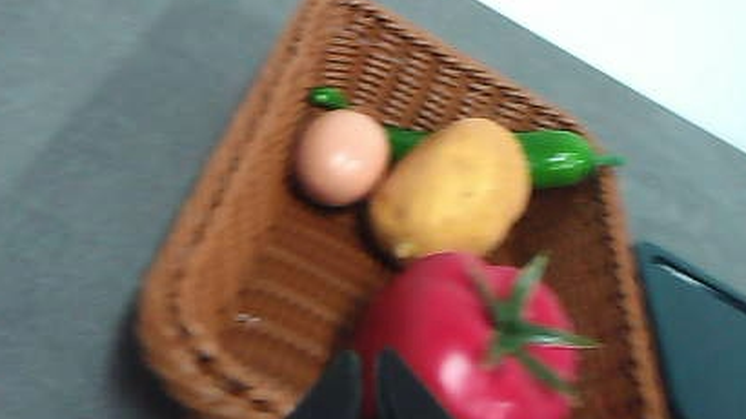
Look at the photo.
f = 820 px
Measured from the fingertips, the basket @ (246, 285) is 211 mm away.
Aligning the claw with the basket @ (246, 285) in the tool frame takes 49 mm to the left and 84 mm down.
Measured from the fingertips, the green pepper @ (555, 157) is 330 mm away.
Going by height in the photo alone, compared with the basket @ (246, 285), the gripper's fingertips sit lower.
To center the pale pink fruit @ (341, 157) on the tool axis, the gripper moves 13 mm to the left and 49 mm down.
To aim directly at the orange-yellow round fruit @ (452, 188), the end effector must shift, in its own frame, down.
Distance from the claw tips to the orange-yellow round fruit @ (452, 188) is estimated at 231 mm.
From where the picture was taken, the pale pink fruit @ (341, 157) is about 364 mm away.
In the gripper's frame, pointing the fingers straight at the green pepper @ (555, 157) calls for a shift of 98 mm to the right and 72 mm down.
